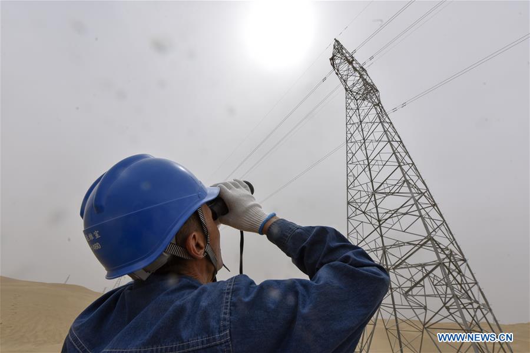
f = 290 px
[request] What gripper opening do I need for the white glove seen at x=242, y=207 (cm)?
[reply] 8.9 centimeters.
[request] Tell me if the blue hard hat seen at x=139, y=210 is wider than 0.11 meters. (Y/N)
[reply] Y.
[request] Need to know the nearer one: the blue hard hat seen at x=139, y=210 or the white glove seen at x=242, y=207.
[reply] The blue hard hat.
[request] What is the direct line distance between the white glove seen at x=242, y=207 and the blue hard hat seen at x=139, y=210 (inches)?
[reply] 8.4 inches.
